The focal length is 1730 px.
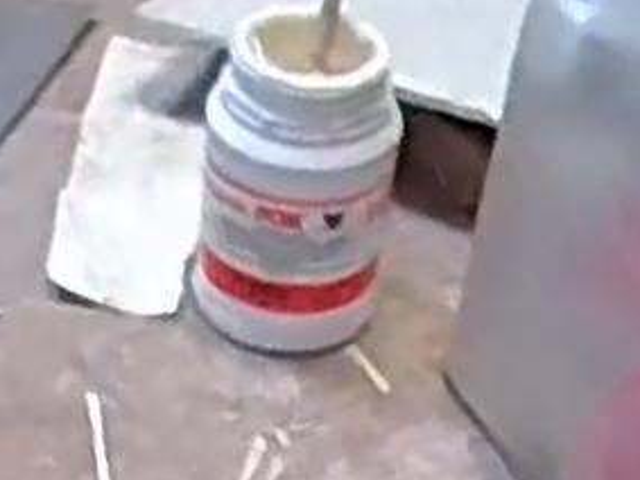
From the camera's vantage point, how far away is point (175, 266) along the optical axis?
30.40 inches

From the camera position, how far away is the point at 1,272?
2.486 feet

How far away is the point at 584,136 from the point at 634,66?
32 millimetres

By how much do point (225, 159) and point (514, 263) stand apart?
128mm

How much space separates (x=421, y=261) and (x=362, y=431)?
107 mm

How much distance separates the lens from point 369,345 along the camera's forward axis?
74.7 cm

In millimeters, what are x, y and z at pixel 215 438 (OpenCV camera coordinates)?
(-42, 79, 693)

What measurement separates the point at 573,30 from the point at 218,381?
8.47 inches

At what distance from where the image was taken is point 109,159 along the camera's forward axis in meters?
0.822

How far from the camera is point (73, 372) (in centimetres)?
71.6

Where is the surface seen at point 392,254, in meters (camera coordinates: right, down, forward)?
(0.033, 0.007, 0.788)

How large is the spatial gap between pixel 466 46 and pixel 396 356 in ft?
0.538

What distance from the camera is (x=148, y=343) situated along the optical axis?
2.406ft

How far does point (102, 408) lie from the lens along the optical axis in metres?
0.699

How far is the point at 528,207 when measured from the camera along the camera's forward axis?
2.098 ft

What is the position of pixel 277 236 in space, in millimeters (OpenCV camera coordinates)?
(-17, -1, 697)

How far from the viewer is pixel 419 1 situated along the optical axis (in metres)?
0.877

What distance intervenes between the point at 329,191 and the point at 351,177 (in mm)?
11
